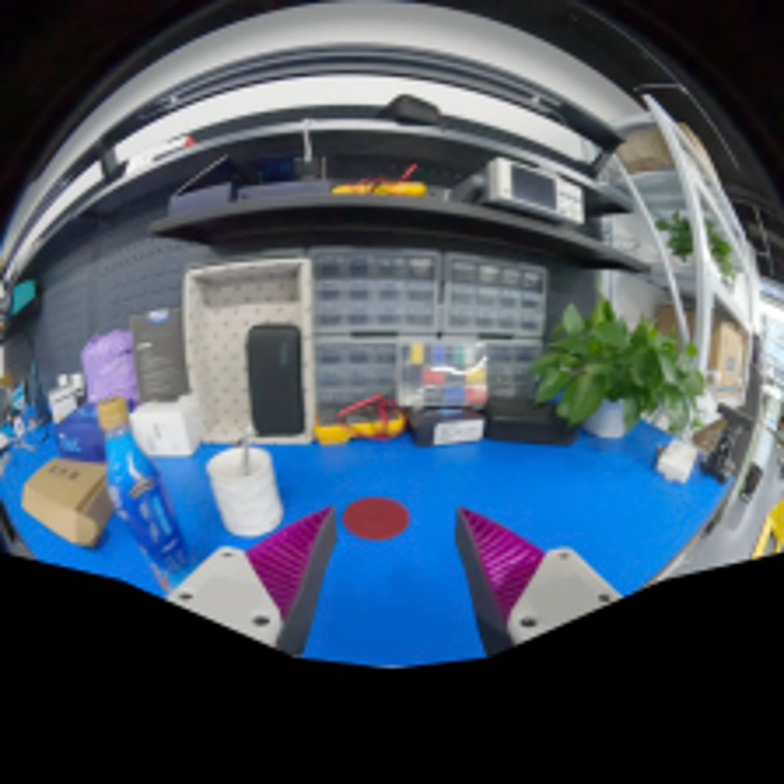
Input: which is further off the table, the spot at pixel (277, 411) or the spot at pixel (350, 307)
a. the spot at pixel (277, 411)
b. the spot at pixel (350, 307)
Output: b
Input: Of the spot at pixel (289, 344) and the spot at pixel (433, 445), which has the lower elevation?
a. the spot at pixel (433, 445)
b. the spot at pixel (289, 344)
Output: a
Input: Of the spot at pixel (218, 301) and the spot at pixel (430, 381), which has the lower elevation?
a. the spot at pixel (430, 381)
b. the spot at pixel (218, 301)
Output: a
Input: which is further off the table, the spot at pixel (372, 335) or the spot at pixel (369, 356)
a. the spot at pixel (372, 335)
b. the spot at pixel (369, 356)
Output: a
